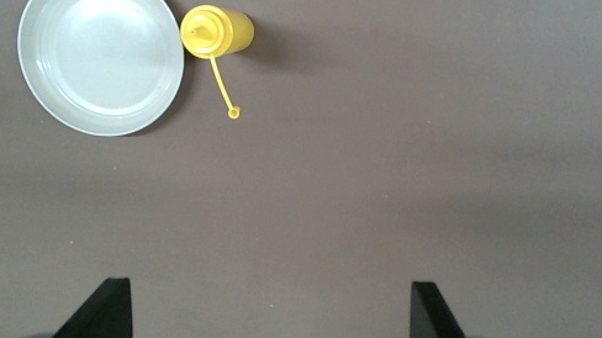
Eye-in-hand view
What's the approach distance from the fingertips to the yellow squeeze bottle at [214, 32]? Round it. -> 27 cm
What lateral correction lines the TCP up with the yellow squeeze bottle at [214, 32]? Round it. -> 7 cm to the left
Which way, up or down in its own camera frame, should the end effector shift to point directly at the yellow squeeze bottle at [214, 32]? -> up
